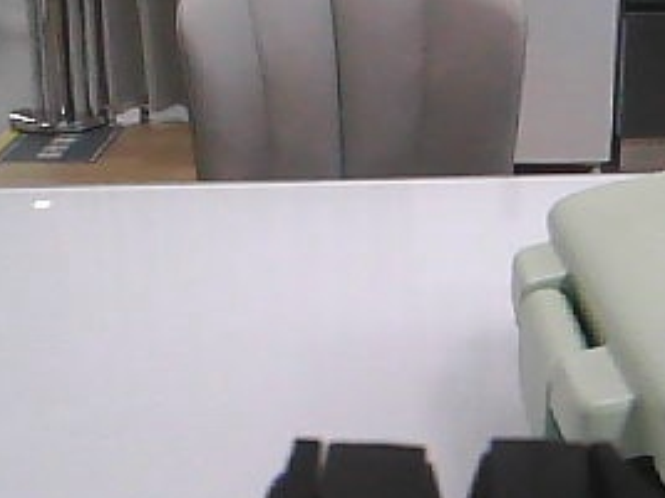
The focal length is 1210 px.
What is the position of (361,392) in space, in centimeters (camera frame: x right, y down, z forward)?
(1.4, 6.9, 58.5)

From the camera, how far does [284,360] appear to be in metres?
0.62

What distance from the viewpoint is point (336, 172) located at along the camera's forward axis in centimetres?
178.0

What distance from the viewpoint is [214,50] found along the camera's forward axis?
1615 millimetres

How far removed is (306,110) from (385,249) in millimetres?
992

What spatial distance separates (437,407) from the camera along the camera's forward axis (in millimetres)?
568

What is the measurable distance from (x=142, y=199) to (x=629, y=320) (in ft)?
1.73

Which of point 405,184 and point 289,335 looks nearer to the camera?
point 289,335

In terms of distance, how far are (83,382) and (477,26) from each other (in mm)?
1183

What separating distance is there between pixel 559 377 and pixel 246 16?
4.353 feet

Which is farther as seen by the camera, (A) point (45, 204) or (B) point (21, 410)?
(A) point (45, 204)

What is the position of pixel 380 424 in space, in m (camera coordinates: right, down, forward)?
(0.022, 0.080, 0.555)

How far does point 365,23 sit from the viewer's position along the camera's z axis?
5.715 ft

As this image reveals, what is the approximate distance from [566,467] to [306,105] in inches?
64.82

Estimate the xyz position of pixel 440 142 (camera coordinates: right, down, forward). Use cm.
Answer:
(15.6, -15.5, 175.5)

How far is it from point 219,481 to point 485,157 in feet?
4.14

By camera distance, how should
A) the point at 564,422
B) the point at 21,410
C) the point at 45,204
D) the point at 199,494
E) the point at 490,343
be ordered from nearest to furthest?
the point at 564,422, the point at 199,494, the point at 21,410, the point at 490,343, the point at 45,204

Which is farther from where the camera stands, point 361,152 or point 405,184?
point 361,152

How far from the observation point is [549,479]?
0.351 feet

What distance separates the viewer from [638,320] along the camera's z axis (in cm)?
40.9

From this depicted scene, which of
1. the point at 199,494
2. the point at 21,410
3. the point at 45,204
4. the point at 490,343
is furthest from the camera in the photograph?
the point at 45,204

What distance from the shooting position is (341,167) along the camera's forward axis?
178.5 centimetres

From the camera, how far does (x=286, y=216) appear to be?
83.9 centimetres
